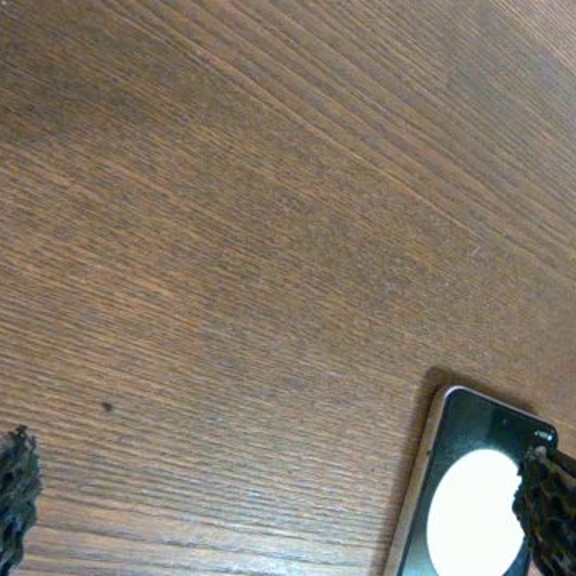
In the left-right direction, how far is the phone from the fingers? Right by 0.070 m
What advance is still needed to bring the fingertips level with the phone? 0.072 m
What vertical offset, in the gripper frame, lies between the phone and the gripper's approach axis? Down by 0.109 m
